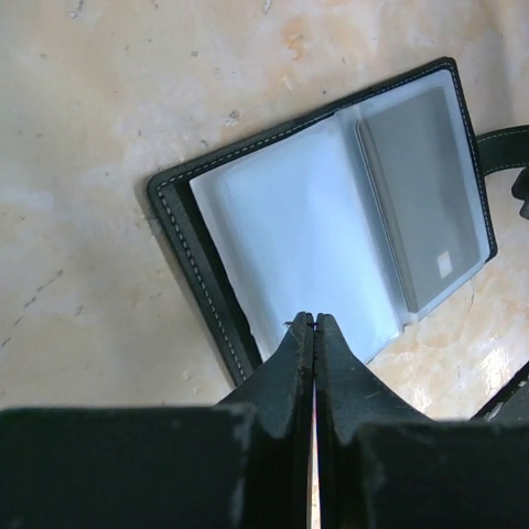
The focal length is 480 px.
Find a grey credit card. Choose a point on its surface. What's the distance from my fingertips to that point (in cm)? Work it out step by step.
Where the fingertips would meet: pixel (315, 326), depth ≈ 14.9 cm
Grey credit card: pixel (406, 132), depth ≈ 20.1 cm
Forward = object depth - fingertip depth = 20.1 - 14.9 = 5.2 cm
Right of the fingertips ≈ 3.8 cm
Down from the fingertips ≈ -7.5 cm
Distance = √(forward² + right² + down²) = √(5.2² + 3.8² + (-7.5)²) = 9.9 cm
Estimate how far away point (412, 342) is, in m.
0.23
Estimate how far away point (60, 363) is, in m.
0.14
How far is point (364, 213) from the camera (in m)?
0.19
